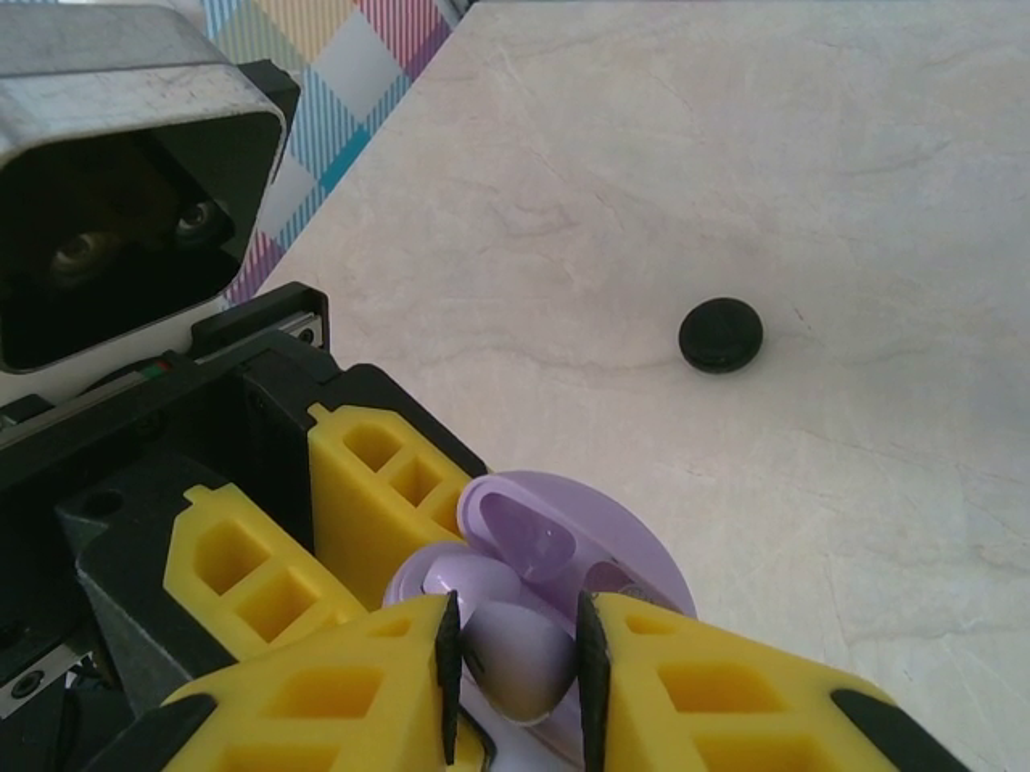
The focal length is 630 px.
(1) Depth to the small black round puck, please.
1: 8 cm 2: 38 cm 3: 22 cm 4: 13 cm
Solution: 2
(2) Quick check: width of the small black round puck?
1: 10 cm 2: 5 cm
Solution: 2
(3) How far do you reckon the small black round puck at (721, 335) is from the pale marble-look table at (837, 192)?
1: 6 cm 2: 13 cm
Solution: 2
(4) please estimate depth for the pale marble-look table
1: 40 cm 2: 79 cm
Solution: 1
